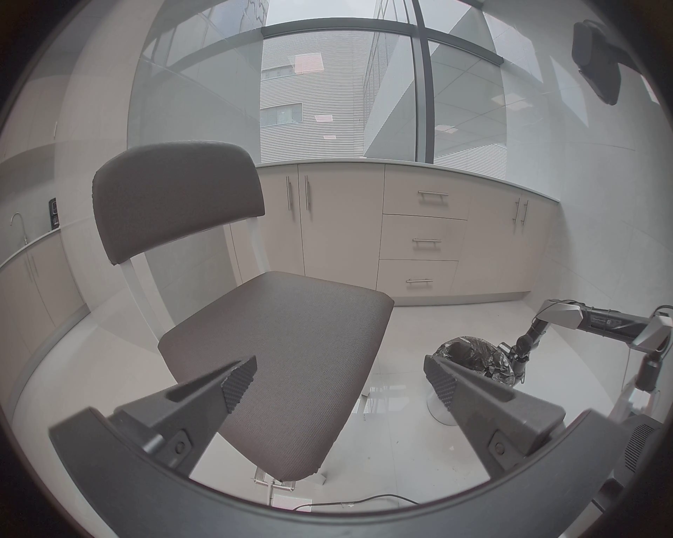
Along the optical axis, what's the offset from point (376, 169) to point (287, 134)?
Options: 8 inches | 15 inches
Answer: 15 inches
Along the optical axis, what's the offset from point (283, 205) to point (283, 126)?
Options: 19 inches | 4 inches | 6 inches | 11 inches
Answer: 11 inches
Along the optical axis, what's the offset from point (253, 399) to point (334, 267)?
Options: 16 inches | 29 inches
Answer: 29 inches
